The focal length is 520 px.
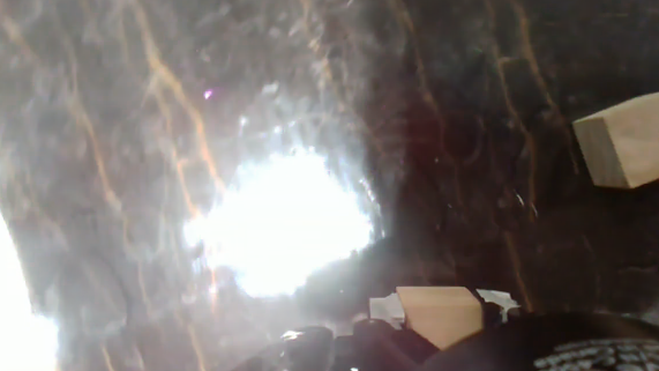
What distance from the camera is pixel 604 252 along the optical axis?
0.743 feet

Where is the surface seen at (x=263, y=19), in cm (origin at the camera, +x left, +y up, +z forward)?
(2.8, 7.1, 22.7)

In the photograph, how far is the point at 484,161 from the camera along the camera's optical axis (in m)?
0.227

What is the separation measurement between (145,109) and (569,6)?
18.7 centimetres

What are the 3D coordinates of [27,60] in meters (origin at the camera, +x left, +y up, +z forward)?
(0.131, 0.054, 0.233)

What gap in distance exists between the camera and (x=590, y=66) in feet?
0.730

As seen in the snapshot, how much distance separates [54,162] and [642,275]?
26.3cm

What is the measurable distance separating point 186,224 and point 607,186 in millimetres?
186

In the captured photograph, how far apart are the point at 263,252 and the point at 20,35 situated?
0.141 m

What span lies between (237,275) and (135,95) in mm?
90

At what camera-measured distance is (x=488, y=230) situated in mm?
228

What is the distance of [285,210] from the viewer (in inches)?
9.12

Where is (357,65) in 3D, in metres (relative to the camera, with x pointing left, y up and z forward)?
(-0.012, 0.052, 0.227)

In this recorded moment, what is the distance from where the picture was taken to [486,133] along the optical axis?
8.90 inches

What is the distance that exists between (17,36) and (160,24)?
0.206ft

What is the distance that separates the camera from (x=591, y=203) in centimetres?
22.6

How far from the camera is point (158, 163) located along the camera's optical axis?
233 mm

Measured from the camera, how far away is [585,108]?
223 mm
